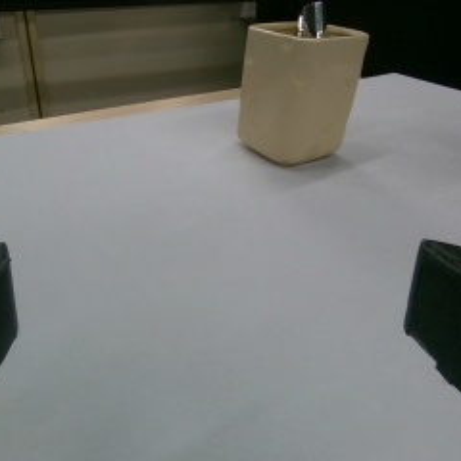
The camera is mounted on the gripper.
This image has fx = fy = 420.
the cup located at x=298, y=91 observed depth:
33.3 cm
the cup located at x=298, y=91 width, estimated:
9.4 cm
